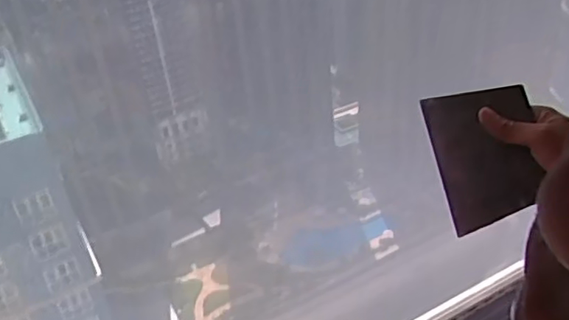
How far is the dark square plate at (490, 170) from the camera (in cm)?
56.6
